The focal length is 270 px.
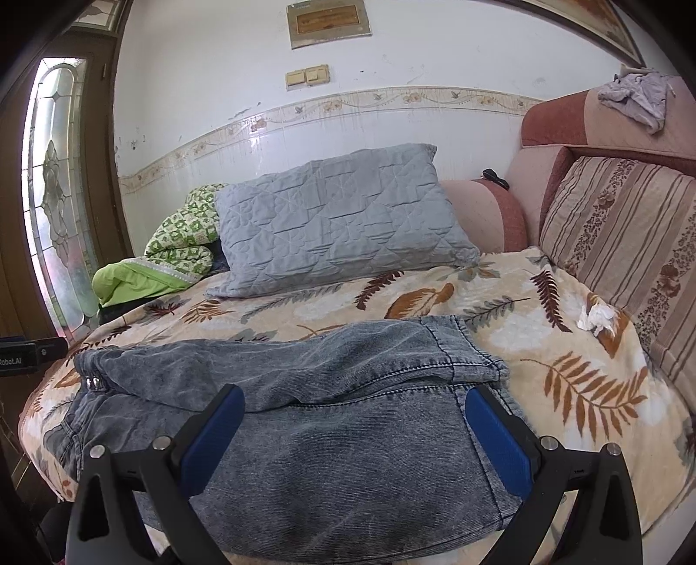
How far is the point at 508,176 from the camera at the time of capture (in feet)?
2.691

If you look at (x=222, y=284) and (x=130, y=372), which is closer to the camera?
(x=130, y=372)

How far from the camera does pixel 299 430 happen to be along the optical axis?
220mm

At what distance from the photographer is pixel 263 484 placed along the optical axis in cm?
17.2

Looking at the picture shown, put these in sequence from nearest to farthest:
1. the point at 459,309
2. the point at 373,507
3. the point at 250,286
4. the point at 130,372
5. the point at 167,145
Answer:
the point at 373,507 < the point at 130,372 < the point at 459,309 < the point at 250,286 < the point at 167,145

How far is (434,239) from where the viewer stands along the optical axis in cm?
56.9

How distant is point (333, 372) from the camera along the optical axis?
26.6 centimetres

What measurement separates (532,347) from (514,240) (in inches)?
19.99

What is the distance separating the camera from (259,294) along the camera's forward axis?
0.601 meters

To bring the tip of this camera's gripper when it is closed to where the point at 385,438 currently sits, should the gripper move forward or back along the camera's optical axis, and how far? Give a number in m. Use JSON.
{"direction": "forward", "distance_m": 0.080}

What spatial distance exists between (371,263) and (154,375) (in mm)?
474

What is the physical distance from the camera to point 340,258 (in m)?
0.577

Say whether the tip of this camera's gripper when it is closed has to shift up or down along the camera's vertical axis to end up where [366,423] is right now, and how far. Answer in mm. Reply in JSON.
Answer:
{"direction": "down", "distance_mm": 67}

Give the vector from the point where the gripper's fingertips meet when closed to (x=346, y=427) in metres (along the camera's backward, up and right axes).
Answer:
(-0.089, -0.069, -0.006)

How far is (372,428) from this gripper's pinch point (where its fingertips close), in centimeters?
11.3

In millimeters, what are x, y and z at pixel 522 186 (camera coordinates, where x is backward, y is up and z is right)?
(-723, 418, 590)

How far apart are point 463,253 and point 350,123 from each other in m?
0.675

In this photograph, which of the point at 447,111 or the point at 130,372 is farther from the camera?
the point at 447,111

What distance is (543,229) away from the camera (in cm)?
60.0

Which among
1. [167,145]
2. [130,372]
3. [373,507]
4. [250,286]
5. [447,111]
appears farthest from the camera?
[167,145]

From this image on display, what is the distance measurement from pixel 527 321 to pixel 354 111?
923mm

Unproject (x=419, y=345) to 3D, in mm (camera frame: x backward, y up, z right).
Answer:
(-299, -44, 77)

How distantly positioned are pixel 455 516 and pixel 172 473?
0.187 m

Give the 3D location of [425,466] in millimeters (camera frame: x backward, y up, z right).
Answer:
(-182, -128, 59)

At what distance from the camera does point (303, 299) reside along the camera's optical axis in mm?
556

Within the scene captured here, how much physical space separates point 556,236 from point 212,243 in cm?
100.3

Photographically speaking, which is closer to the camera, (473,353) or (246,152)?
(473,353)
